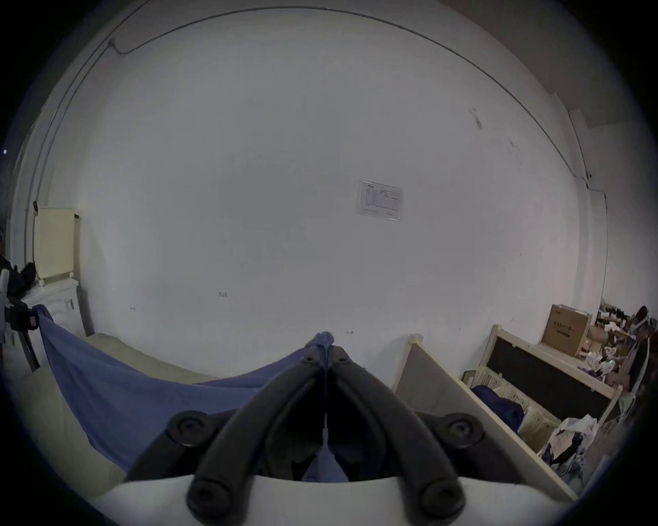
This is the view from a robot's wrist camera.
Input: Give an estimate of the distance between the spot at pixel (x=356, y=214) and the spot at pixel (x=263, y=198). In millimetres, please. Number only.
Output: 406
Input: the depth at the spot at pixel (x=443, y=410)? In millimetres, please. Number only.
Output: 502
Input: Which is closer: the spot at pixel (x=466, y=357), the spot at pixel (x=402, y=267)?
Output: spot at pixel (x=402, y=267)
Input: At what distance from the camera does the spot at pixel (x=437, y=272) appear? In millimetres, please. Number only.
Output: 912
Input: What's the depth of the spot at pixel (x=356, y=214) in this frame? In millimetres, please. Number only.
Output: 828
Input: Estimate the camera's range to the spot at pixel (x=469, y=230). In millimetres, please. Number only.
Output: 908
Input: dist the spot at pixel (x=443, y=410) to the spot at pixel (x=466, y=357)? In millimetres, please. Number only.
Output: 758
